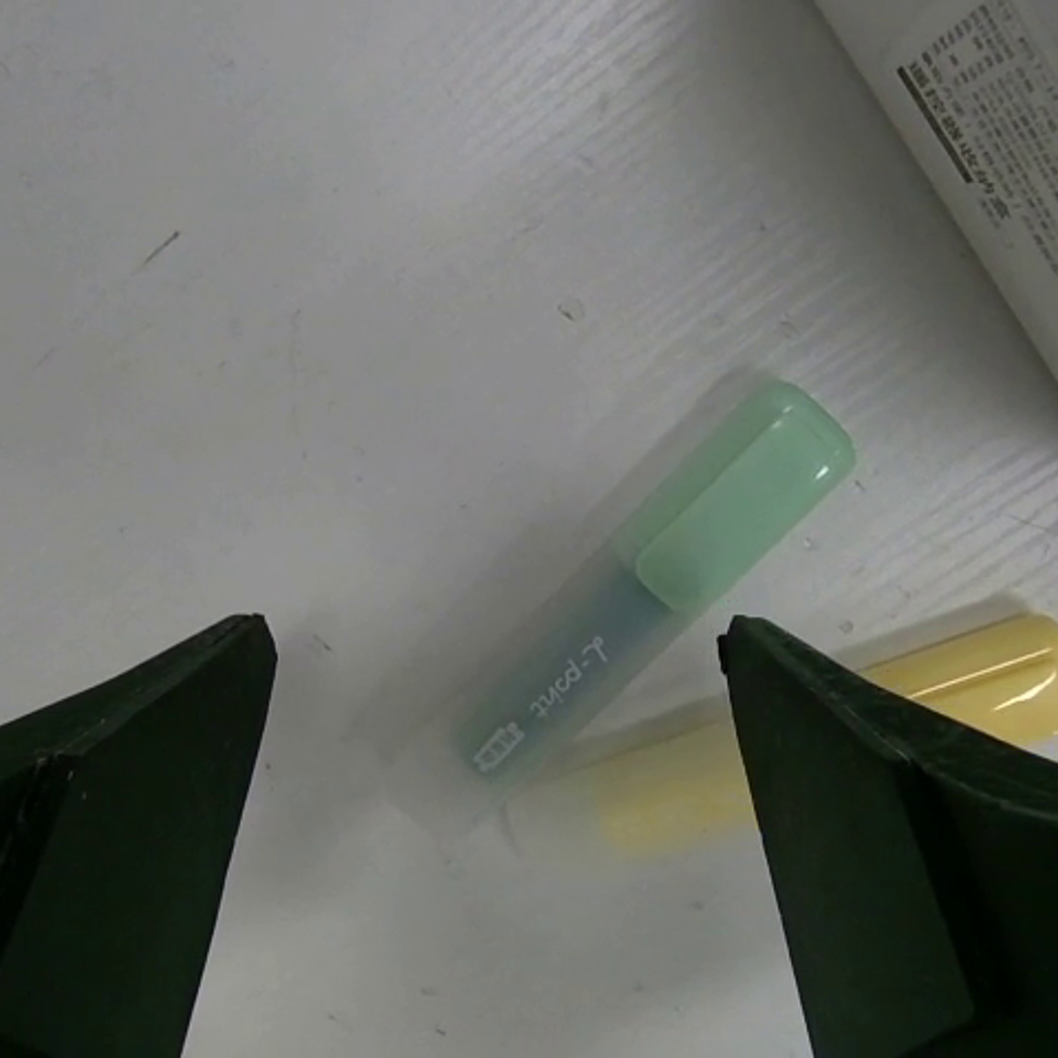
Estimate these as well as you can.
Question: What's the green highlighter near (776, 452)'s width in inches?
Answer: 0.9 inches.

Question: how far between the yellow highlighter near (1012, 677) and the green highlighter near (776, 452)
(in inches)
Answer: 2.5 inches.

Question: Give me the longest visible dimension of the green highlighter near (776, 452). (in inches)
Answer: 4.9 inches.

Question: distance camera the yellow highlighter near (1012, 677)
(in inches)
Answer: 6.3 inches.

